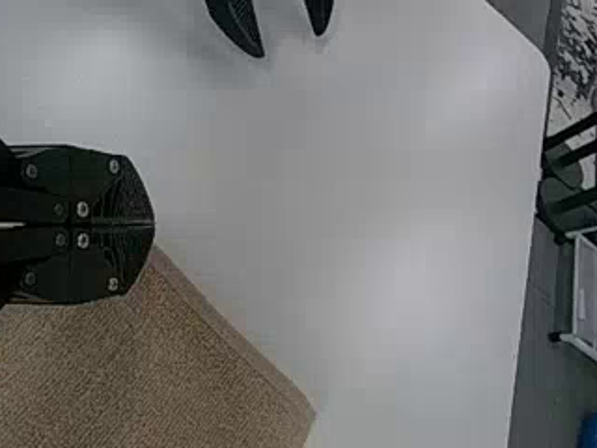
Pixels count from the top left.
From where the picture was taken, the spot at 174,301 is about 26.9 centimeters away.
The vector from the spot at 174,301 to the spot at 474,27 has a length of 58.1 centimeters.
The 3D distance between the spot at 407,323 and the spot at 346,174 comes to 14.6 centimeters.
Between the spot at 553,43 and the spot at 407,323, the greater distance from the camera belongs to the spot at 553,43.
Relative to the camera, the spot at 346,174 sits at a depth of 38.3 centimeters.
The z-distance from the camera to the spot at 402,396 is 32.8 centimeters.
